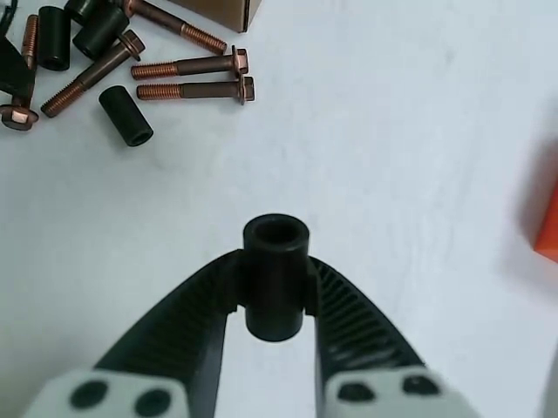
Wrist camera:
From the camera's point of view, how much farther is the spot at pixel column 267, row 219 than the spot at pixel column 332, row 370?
Seen from the camera, the spot at pixel column 267, row 219 lies further off than the spot at pixel column 332, row 370 by about 52 millimeters.
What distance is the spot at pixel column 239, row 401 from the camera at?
The spot at pixel column 239, row 401 lies at roughly 237 millimeters from the camera.
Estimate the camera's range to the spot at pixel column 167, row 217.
The spot at pixel column 167, row 217 is at a depth of 247 millimeters.
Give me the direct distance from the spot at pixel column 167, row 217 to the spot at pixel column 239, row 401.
Measured point to point, the spot at pixel column 167, row 217 and the spot at pixel column 239, row 401 are 121 millimeters apart.
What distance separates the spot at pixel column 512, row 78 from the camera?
The depth of the spot at pixel column 512, row 78 is 291 millimeters.
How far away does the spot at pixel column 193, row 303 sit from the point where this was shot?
The distance between the lens and the spot at pixel column 193, row 303 is 109 millimeters.
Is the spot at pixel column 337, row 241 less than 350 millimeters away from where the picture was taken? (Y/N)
Y
